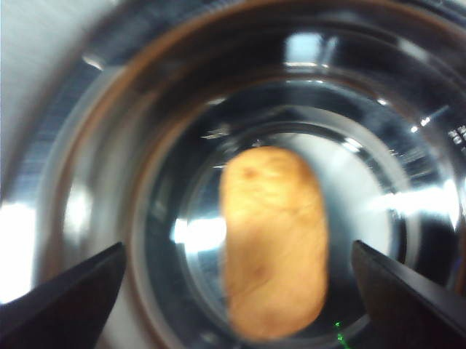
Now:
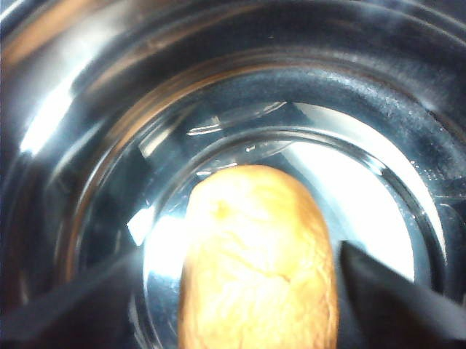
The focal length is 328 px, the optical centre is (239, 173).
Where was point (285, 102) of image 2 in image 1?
[283, 104]
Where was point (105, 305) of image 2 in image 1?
on the gripper
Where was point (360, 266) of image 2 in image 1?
on the gripper
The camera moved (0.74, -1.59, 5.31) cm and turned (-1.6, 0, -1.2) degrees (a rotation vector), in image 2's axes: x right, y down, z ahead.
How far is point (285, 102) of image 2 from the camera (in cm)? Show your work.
In image 1: (283, 104)
Lens distortion: small
Corrected for the turn = (283, 104) rotated by (1.6, 0, 1.2) degrees = (285, 95)
Disparity in y = 95 - 102 = -7 px, too small to triangulate
Depth by eye ~ 14.1 cm
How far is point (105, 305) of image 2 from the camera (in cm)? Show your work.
In image 1: it moves with the camera, so can't triangulate
Depth by eye ~ 9.4 cm
